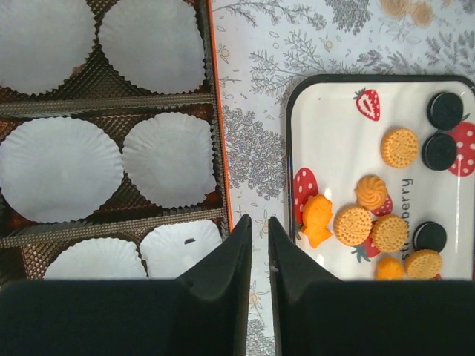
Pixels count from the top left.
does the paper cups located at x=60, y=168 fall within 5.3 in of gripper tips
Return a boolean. False
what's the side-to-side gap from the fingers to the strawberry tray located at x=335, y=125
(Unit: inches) The left-right offset of the strawberry tray located at x=335, y=125 with respect to the end effector is 3.2 in right.
